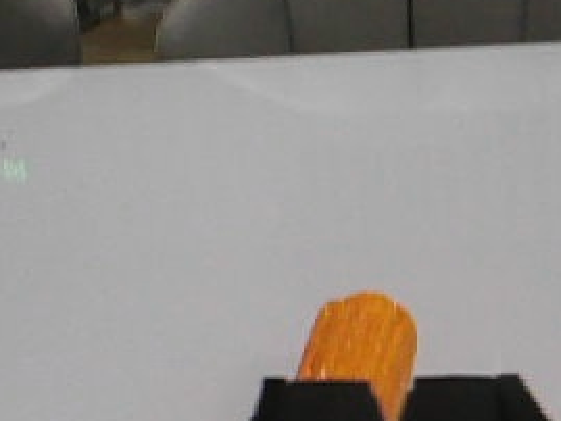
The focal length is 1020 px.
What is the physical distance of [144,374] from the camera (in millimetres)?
490

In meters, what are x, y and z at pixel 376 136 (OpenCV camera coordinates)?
(0.069, -0.053, 0.733)

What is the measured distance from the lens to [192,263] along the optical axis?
0.587m

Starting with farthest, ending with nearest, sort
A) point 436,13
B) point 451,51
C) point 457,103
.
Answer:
1. point 436,13
2. point 451,51
3. point 457,103

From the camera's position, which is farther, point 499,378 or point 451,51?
point 451,51

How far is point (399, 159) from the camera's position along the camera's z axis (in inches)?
27.17

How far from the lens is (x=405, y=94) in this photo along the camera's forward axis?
2.650ft

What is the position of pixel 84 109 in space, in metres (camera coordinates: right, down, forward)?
(-0.155, -0.081, 0.836)

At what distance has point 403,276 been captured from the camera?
1.797ft

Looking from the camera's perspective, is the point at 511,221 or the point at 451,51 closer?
the point at 511,221

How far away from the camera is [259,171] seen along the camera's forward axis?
0.694 m

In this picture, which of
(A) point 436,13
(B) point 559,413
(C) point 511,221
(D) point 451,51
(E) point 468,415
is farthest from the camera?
(A) point 436,13

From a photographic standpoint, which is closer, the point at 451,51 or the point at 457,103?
the point at 457,103

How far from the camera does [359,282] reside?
1.798 ft

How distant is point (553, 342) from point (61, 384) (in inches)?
9.04

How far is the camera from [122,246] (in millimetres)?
614

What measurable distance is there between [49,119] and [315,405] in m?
0.738

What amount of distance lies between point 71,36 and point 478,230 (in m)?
0.675

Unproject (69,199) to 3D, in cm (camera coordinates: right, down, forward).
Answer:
(-13.6, -0.8, 68.3)

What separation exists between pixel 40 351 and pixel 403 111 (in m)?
0.361

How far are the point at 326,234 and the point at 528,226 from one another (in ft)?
0.387

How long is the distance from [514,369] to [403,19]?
2.218ft

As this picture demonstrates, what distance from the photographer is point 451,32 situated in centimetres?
105.4
